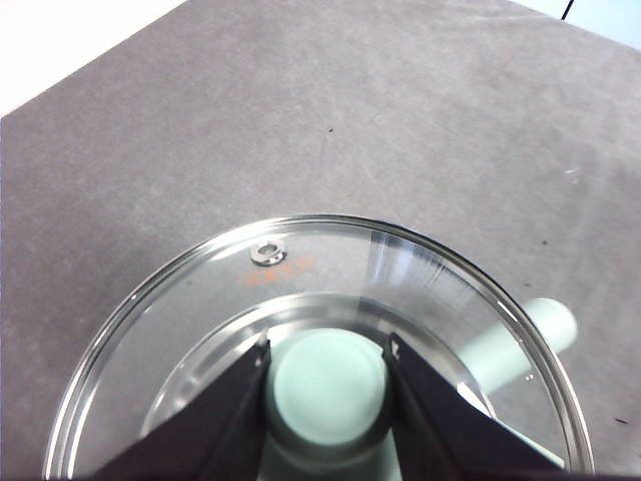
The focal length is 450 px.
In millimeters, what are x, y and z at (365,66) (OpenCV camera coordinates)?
(45, -214, 560)

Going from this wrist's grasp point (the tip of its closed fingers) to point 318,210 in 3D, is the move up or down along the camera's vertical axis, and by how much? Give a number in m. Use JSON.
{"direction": "up", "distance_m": 0.059}

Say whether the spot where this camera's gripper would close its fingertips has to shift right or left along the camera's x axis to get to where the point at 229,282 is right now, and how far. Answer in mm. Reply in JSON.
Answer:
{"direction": "left", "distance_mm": 36}

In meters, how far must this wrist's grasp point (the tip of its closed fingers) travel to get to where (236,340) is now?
0.043

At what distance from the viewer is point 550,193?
1.526 feet

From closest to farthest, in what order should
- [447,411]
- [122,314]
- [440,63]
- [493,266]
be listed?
[447,411] → [122,314] → [493,266] → [440,63]

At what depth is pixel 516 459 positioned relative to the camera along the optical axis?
6.9 centimetres

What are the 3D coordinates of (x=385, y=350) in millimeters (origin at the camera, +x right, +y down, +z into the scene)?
(14, 27, 113)

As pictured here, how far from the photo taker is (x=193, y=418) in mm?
82

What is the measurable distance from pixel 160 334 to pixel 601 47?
685mm

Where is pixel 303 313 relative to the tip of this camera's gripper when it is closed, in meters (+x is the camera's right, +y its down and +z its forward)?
(-0.010, -0.004, 0.039)

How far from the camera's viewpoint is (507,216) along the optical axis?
0.446m

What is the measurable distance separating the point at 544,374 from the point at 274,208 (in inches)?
12.53

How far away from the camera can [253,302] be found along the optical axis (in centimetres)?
15.9

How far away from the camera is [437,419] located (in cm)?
8.0

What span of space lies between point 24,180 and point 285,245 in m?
0.386

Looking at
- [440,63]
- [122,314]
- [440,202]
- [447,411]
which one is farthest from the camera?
[440,63]

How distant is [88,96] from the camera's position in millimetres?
502

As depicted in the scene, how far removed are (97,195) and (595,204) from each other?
0.486m

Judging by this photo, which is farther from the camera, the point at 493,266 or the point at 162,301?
the point at 493,266

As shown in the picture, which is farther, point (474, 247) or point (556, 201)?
point (556, 201)

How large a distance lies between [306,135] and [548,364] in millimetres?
385

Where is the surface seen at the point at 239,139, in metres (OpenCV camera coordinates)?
(-0.093, -0.107, 0.480)

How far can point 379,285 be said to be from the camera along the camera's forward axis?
0.166m

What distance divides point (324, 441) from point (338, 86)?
495 millimetres

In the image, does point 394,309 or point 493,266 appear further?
point 493,266

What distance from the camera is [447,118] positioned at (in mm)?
517
